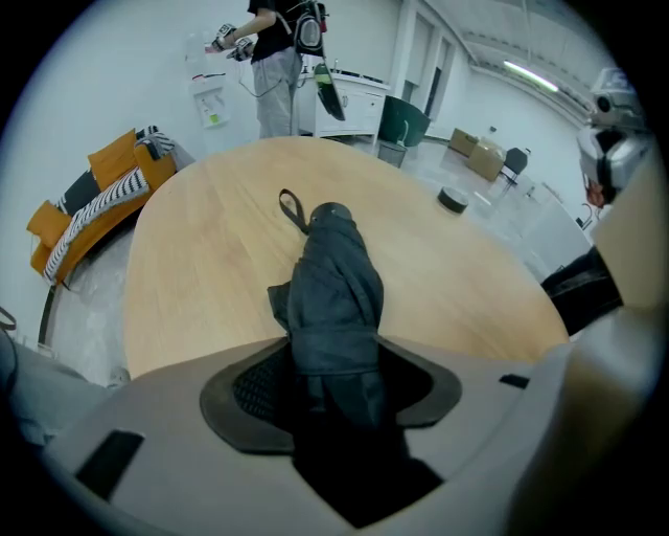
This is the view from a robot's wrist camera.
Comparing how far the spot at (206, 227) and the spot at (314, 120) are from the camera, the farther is the spot at (314, 120).
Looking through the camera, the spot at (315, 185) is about 22.6 centimetres away.
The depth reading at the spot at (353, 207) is 20.1 centimetres.
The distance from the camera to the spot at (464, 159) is 236.9 centimetres.
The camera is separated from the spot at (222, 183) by 22.4 centimetres.
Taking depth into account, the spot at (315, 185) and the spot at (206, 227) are 16.3 centimetres apart.
